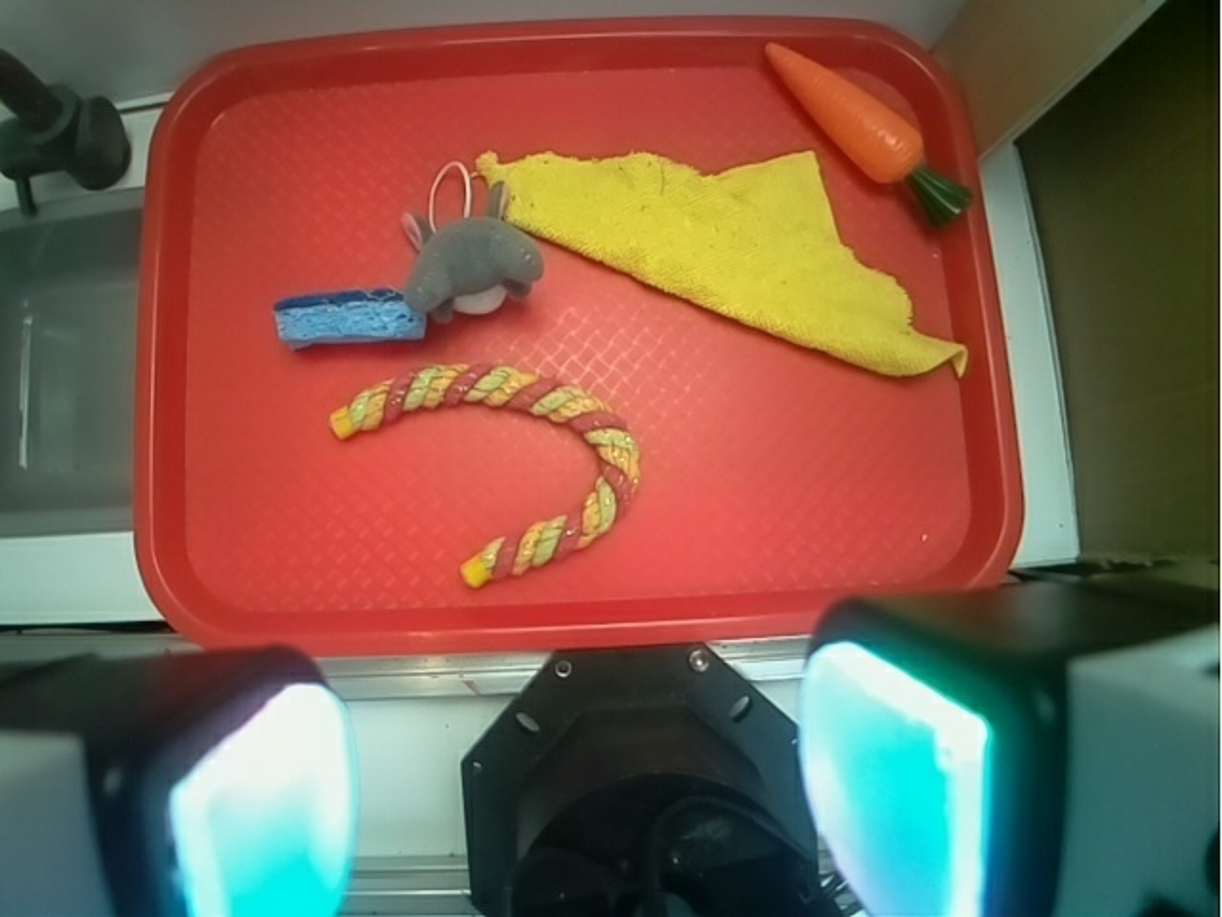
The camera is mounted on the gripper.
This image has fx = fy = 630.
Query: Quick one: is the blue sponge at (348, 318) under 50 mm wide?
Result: Yes
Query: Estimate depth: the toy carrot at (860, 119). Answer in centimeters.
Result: Approx. 29.0 cm
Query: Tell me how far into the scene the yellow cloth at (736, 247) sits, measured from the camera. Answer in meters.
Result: Approx. 0.286 m
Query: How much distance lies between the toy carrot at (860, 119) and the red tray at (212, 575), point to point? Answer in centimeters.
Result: Approx. 37.1 cm
